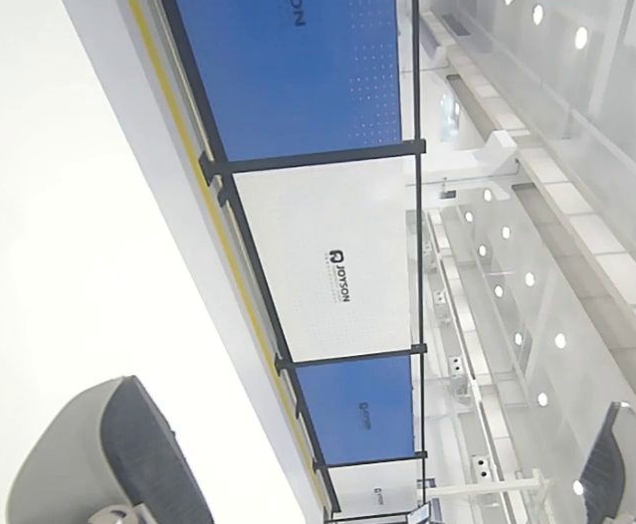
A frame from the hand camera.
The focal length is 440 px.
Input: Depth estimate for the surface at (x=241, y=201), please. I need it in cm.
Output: Around 224 cm.
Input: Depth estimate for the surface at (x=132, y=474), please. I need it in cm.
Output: Around 9 cm.
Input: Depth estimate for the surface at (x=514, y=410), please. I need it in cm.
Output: Around 531 cm.
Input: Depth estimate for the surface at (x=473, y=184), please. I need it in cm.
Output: Around 671 cm.
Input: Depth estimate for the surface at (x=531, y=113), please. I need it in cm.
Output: Around 709 cm.
